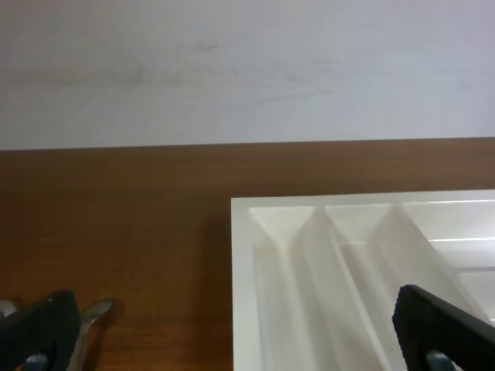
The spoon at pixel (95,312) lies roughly 10 inches from the fingertips.
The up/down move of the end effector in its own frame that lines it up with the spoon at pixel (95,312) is 6 inches down.
